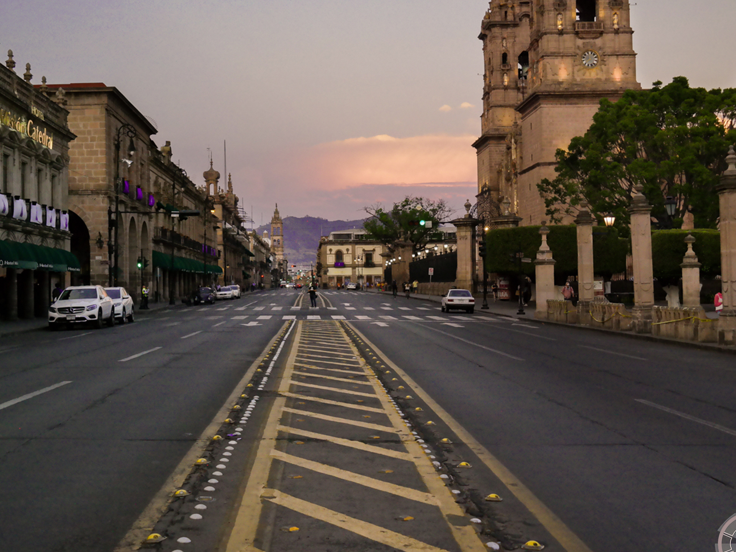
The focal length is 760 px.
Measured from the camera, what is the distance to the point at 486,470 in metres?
7.02

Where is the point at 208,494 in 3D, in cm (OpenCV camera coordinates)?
(-127, 174, 599)

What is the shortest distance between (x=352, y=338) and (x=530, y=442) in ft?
51.7

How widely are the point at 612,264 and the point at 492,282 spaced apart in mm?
13383

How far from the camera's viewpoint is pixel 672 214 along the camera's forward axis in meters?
35.5

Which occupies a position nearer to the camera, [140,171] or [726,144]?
[726,144]

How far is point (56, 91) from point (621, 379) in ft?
155

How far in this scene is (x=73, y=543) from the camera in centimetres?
483

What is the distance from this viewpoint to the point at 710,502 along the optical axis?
6091 mm

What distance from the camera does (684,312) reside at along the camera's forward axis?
963 inches

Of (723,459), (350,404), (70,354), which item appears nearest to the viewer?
(723,459)

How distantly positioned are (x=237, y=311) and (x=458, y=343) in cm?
2649

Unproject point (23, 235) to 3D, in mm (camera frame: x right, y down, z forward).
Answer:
(-18027, -2098, 38336)

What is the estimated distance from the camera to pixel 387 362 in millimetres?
16602

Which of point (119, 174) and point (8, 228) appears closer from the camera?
point (8, 228)

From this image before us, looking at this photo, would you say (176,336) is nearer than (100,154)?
Yes

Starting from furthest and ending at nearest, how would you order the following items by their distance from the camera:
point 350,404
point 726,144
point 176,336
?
point 726,144 → point 176,336 → point 350,404

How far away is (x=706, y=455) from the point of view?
7865 millimetres

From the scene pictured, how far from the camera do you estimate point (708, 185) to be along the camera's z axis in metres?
45.8

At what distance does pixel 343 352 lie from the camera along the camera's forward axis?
18.7 meters

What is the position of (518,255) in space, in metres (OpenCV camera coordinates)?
(9.75, -1.34, 49.93)

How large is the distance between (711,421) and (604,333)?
19338mm

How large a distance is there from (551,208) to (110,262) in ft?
122
